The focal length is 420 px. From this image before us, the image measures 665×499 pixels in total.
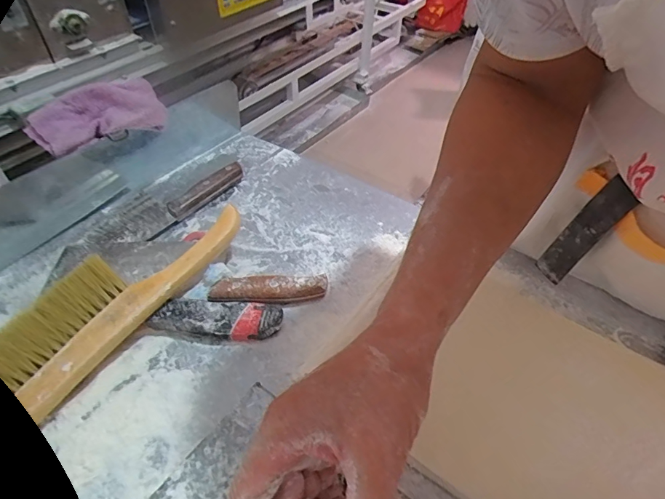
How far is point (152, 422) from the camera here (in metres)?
0.360

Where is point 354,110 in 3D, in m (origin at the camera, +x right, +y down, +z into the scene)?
(0.137, -0.861, 2.583)

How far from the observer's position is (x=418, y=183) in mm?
2106

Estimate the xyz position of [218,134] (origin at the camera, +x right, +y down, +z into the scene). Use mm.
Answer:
(-192, -194, 704)

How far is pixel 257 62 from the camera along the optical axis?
2.306 meters

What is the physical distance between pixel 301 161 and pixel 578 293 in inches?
16.52

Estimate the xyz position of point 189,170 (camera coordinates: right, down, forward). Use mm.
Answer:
(-214, -118, 624)

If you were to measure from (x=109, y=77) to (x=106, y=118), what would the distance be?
2.858 ft

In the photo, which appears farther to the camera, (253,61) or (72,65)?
(253,61)

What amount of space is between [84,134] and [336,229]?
324 millimetres

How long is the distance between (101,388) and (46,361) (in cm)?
5.1

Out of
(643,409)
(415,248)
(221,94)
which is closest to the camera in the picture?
(415,248)

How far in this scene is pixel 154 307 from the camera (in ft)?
1.341

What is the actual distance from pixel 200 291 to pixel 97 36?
1.032 m

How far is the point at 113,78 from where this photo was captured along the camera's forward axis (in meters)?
1.233

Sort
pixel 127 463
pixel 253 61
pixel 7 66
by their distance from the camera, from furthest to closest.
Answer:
pixel 253 61 → pixel 7 66 → pixel 127 463

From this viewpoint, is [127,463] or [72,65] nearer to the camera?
[127,463]

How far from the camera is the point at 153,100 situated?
21.25 inches

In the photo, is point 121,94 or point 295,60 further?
point 295,60

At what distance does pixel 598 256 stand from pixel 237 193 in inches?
17.37

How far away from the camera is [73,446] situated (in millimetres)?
340

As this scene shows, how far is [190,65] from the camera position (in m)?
1.623

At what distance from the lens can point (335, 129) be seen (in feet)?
8.017
